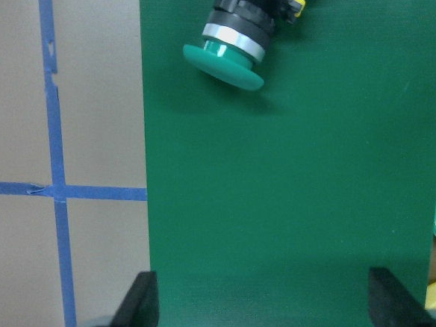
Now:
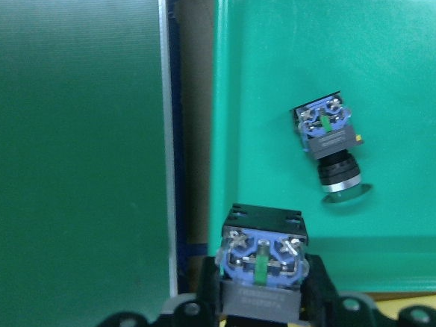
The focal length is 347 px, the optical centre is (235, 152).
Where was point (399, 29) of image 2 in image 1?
out of view
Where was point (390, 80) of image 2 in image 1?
out of view
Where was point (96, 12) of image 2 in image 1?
out of view
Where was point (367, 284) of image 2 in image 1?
out of view
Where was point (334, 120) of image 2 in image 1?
out of view
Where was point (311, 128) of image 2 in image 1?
out of view
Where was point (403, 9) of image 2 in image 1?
out of view
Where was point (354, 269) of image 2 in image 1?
out of view
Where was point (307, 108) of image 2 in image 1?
out of view
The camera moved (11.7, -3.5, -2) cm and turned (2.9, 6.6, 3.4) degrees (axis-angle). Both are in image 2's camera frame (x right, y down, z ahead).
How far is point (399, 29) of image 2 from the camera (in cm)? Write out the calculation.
In image 1: out of view, so can't triangulate
Depth by eye ≈ 26.1 cm
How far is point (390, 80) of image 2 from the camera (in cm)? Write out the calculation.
In image 1: out of view, so can't triangulate
Depth by eye ≈ 26.6 cm
